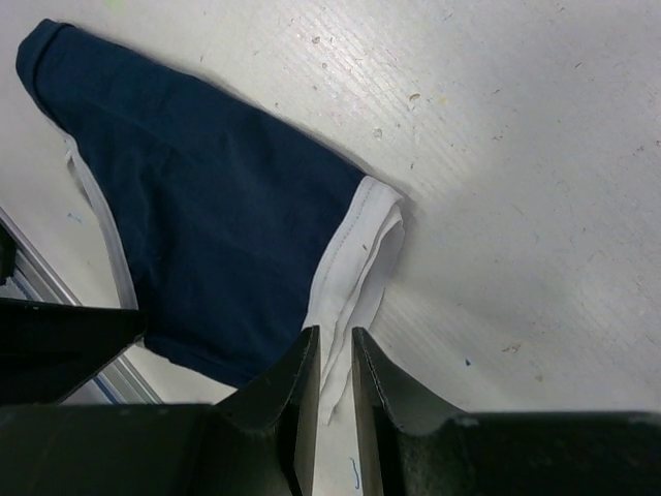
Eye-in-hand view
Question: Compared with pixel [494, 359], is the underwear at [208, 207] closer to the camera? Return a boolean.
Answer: false

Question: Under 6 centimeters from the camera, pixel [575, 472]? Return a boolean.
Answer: true

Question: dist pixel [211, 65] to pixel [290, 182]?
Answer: 65 millimeters

